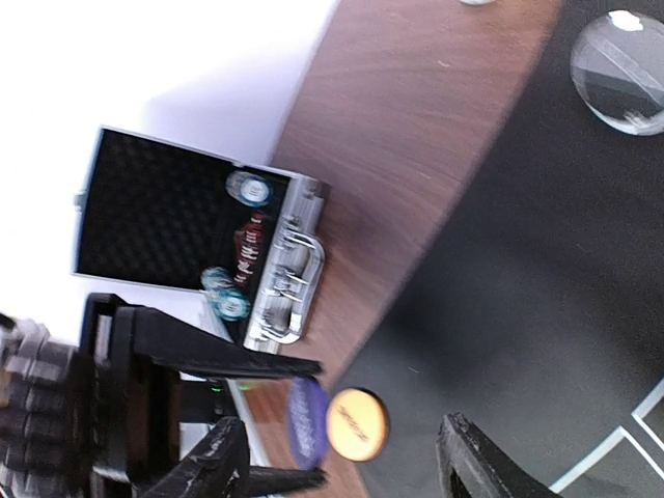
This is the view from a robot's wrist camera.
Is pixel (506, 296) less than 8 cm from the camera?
nope
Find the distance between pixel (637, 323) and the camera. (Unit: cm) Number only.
10.4
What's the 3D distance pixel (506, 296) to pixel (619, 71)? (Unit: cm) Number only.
12.6
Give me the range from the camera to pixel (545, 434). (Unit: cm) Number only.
12.5
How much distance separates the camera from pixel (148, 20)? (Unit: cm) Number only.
37.7
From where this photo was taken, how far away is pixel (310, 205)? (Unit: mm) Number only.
326
